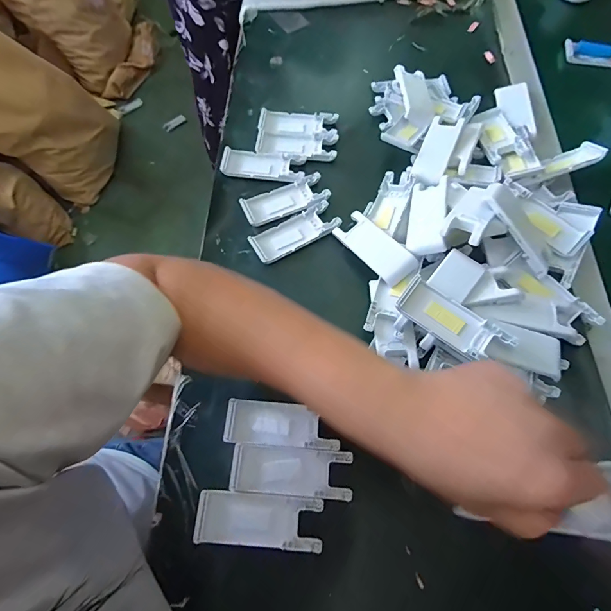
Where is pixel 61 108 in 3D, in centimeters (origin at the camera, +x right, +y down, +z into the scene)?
(-73.6, -59.7, 108.5)

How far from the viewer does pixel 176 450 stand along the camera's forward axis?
0.33 metres

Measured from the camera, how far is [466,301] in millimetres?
347

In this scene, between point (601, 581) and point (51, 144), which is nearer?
point (601, 581)

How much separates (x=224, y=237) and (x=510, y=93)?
0.43 m

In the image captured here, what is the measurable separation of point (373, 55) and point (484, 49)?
0.554ft

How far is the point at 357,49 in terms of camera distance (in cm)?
55.8

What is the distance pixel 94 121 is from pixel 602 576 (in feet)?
5.01

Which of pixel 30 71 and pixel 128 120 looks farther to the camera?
pixel 128 120

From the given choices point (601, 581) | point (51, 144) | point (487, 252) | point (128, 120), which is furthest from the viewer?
point (128, 120)

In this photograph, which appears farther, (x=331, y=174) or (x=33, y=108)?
(x=33, y=108)

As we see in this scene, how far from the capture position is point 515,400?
179 mm

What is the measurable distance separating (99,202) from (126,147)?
26.7cm

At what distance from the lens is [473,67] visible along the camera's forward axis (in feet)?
1.76

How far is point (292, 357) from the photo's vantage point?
0.22m

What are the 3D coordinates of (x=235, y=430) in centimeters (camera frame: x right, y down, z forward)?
(-6.4, 11.6, 33.2)

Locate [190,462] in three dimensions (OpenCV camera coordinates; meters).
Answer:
(-0.104, 0.143, 0.326)

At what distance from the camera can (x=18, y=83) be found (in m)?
0.99

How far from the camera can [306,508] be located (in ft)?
1.00

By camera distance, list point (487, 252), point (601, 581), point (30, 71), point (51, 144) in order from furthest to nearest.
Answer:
point (51, 144) > point (30, 71) > point (487, 252) > point (601, 581)

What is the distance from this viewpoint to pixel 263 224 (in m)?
0.43

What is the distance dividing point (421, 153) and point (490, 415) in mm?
360

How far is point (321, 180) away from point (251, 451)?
0.33m
